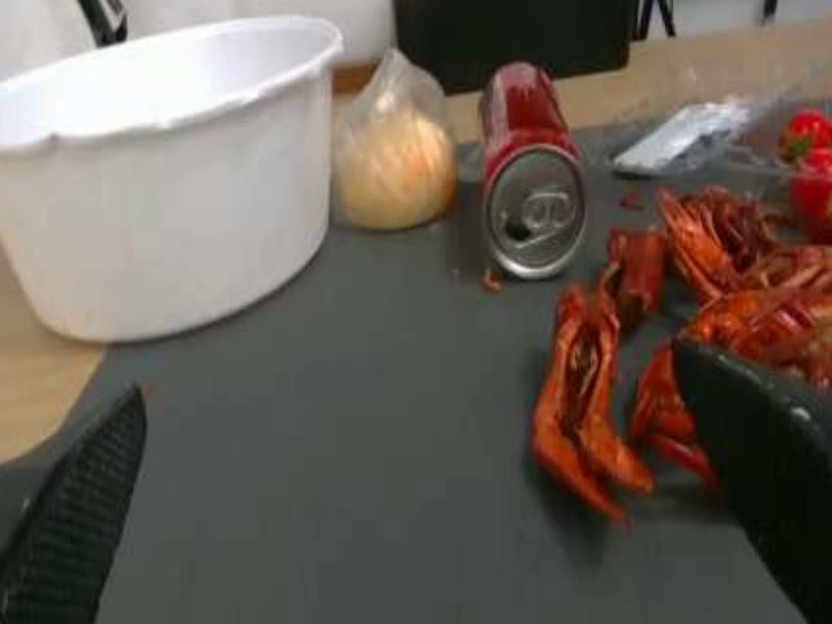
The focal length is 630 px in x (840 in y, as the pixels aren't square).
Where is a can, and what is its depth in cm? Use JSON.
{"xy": [532, 179], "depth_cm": 31.1}
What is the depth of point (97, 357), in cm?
33.8
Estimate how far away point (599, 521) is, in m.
0.205
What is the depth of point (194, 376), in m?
0.311
